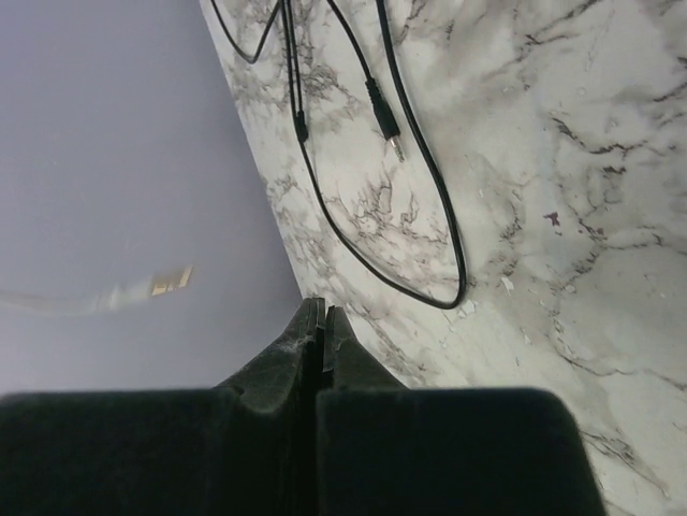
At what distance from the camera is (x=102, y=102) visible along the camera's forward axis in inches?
22.40

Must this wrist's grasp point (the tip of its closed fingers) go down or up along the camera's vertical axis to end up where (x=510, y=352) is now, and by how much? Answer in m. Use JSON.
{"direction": "down", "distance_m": 0.026}

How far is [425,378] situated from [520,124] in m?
0.229

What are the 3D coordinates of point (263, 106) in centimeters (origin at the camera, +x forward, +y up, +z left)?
(45.7, 16.8, 9.1)

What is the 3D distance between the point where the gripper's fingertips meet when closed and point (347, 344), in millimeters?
46

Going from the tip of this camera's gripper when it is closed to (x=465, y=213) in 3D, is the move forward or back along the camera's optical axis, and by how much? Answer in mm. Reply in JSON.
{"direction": "forward", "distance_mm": 53}

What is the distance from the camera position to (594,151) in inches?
5.11

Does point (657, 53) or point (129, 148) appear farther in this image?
point (129, 148)

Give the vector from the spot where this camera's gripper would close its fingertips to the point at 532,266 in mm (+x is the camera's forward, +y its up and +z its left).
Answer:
(25, 17, -83)

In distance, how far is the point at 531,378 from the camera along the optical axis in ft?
0.670

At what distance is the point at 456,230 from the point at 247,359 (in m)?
0.585

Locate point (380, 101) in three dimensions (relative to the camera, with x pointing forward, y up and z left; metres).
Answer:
(0.226, 0.086, -0.018)

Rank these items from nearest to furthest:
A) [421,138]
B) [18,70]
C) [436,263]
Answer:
[421,138] < [436,263] < [18,70]

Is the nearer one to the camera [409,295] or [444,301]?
[444,301]

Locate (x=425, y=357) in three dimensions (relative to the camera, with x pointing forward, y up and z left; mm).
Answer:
(315, -72, -59)

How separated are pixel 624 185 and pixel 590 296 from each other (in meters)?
0.045

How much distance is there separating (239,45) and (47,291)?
0.432 metres

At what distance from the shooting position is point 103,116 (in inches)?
22.53

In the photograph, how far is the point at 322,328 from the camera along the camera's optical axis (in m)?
0.128

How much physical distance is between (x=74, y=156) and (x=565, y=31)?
62.8 cm

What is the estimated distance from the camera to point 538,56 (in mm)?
135

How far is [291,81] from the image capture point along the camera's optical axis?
322mm

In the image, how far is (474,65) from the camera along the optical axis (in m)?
0.161

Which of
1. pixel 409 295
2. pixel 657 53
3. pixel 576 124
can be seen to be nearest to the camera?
pixel 657 53

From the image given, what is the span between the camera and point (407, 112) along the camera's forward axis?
203 mm

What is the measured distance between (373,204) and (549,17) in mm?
179

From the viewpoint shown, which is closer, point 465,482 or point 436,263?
point 465,482
